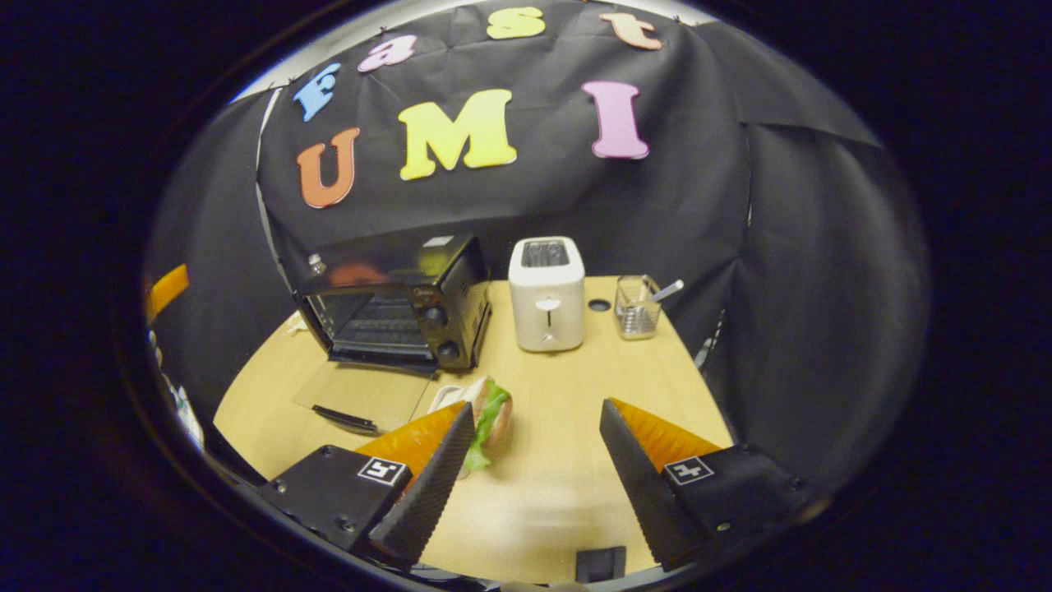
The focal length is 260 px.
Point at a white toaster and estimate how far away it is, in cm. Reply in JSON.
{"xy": [546, 268], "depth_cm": 41.5}
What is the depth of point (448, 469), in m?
0.088
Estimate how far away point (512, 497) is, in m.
0.237
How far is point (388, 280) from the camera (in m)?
0.359
